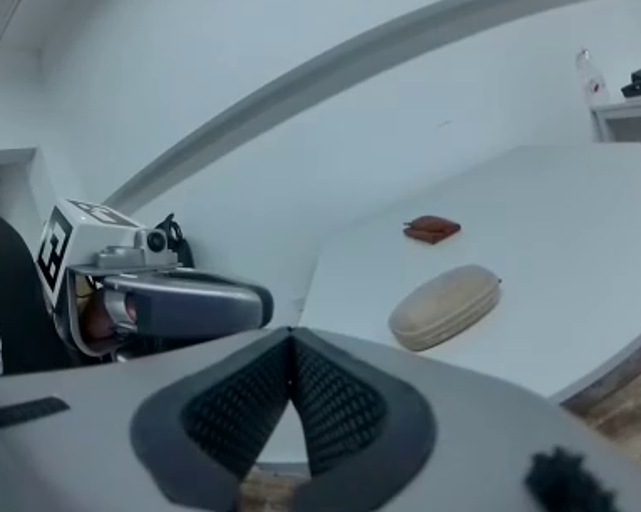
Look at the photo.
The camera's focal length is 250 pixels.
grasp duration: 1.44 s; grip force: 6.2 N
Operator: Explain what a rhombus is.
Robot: A rhombus is a four-sided flat shape whose sides are all the same length.
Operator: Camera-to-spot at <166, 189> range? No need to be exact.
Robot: 1263 millimetres
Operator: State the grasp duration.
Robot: 1.44 s
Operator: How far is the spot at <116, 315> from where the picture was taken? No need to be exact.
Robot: 140 millimetres
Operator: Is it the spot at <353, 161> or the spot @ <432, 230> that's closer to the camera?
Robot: the spot @ <432, 230>
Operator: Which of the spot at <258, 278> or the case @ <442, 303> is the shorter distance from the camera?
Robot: the case @ <442, 303>
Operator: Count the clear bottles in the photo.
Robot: One bottle
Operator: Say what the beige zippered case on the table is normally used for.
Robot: Storing and protecting small items, such as glasses
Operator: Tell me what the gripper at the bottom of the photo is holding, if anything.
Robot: The gripper's fingers are closed together and aren't holding anything.
